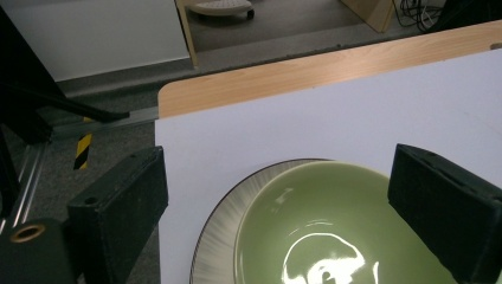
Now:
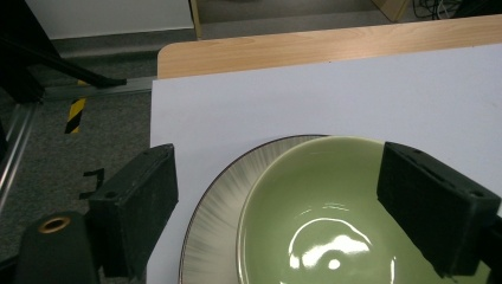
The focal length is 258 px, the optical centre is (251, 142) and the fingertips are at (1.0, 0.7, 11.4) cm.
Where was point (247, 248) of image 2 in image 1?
[244, 266]
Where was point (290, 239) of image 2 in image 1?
[285, 255]
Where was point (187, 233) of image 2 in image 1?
[194, 258]
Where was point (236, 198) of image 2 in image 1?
[235, 222]
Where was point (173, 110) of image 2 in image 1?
[175, 146]
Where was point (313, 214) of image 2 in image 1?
[306, 230]
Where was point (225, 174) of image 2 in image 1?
[224, 202]
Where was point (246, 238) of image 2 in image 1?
[243, 256]
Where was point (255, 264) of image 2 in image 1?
[252, 280]
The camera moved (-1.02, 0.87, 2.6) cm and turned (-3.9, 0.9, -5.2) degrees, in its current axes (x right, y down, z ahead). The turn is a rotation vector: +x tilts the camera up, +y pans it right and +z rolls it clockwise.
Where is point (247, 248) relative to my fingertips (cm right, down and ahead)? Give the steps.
Match in image 1: (244, 266)
Lens distortion: small
Corrected for the turn = (244, 266) rotated by (3.9, -0.9, 5.2) degrees = (230, 244)
Shift in x = 230 − 247 = -17 px
Pixels from centre = 230 − 251 = -21 px
Depth = (focal length × move right − pixels from centre × move ahead) ÷ shift = (258 × (-1.02) − (-21) × 2.6) ÷ (-17) = (-263.16 − (-54.6)) ÷ (-17) = -208.56 ÷ (-17) = 12.3 cm
Right of the camera = (x − centre x) × depth ÷ focal length = (247 − 251) × 12.3 ÷ 258 = -0.2 cm
Down from the camera = (y − centre y) × depth ÷ focal length = (248 − 142) × 12.3 ÷ 258 = 5.1 cm
Offset = (right, down, depth) − fingertips = (-0.2, 5.1, 12.3) − (1.0, 0.7, 11.4) = (-1.2, 4.4, 0.9) cm
Would closing now pinch that exact spot? no
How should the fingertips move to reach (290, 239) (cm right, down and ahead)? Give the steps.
Match in image 1: (285, 255)
Lens distortion: small
Corrected for the turn = (285, 255) rotated by (3.9, -0.9, 5.2) degrees = (271, 237)
Shift in x = 271 − 290 = -19 px
Pixels from centre = 271 − 251 = 20 px
Depth = (focal length × move right − pixels from centre × move ahead) ÷ shift = (258 × (-1.02) − 20 × 2.6) ÷ (-19) = (-263.16 − 52) ÷ (-19) = -315.16 ÷ (-19) = 16.6 cm
Right of the camera = (x − centre x) × depth ÷ focal length = (290 − 251) × 16.6 ÷ 258 = 2.5 cm
Down from the camera = (y − centre y) × depth ÷ focal length = (239 − 142) × 16.6 ÷ 258 = 6.2 cm
Offset = (right, down, depth) − fingertips = (2.5, 6.2, 16.6) − (1.0, 0.7, 11.4) = (1.5, 5.5, 5.2) cm
Would closing now pinch that exact spot? no
